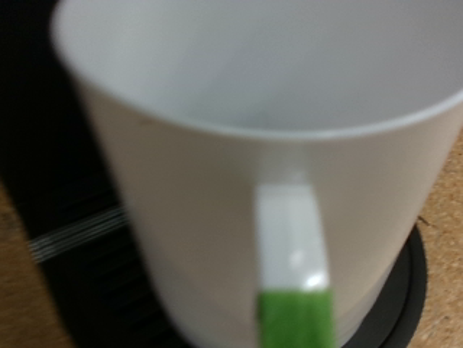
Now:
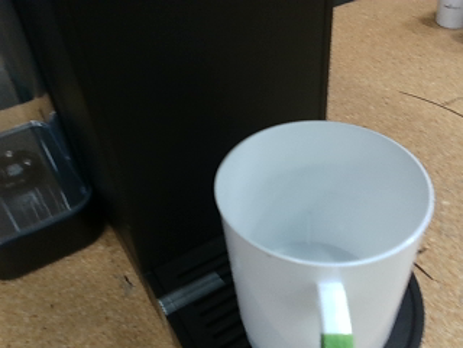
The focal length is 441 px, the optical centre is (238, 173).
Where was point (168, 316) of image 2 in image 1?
[43, 264]
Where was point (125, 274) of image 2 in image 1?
[6, 210]
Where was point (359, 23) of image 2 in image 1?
out of view
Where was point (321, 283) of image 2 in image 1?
[266, 185]
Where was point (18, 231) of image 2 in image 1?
out of view
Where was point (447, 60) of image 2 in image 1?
out of view
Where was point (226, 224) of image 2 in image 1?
[77, 71]
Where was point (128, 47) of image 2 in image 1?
out of view
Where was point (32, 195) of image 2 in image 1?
out of view
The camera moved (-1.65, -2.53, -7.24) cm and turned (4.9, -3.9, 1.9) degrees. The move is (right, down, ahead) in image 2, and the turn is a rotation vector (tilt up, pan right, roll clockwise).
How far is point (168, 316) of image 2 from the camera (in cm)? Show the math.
In image 1: (43, 264)
Lens distortion: small
With the camera's turn undone = (43, 264) rotated by (-4.9, 3.9, -1.9) degrees = (78, 307)
Parallax in x = 78 - 168 = -90 px
Pixels from centre = 78 - 238 = -160 px
Depth = (focal length × move right - pixels from centre × move ahead) / parallax = (441 × (-1.65) - (-160) × (-7.24)) / (-90) = (-727.65 - 1158.4) / (-90) = -1886.05 / (-90) = 21.0 cm
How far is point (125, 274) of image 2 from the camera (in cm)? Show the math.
In image 1: (6, 210)
Lens distortion: small
With the camera's turn undone = (6, 210) rotated by (-4.9, 3.9, -1.9) degrees = (43, 254)
Parallax in x = 43 - 125 = -82 px
Pixels from centre = 43 - 238 = -195 px
Depth = (focal length × move right - pixels from centre × move ahead) / parallax = (441 × (-1.65) - (-195) × (-7.24)) / (-82) = (-727.65 - 1411.8) / (-82) = -2139.45 / (-82) = 26.1 cm
